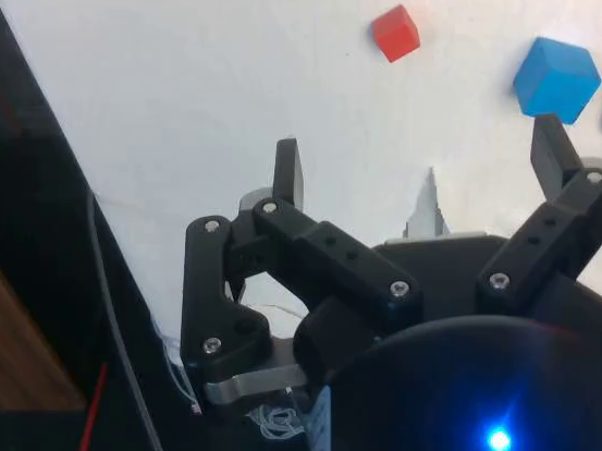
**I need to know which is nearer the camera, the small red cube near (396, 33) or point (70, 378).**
small red cube near (396, 33)

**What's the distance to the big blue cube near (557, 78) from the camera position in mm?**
544

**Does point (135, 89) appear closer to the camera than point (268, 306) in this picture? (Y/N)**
Y.

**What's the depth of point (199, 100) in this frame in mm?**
645

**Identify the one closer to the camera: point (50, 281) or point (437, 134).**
point (437, 134)

